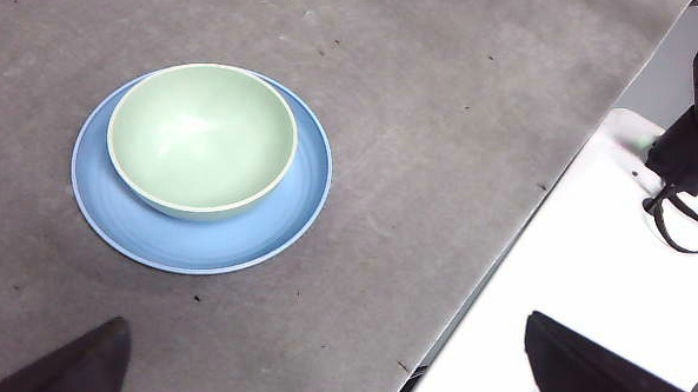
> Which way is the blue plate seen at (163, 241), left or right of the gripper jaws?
Hmm, left.
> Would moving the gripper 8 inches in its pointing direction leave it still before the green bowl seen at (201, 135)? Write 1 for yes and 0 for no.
1
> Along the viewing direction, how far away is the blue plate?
Estimated at 16 inches.
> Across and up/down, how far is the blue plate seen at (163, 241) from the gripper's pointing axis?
It's 5 inches left and 4 inches down.
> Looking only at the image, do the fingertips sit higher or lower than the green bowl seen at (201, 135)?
The fingertips are lower in the image.
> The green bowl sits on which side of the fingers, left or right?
Left, judging by the image.
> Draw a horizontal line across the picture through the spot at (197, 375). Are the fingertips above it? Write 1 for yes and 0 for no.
1.
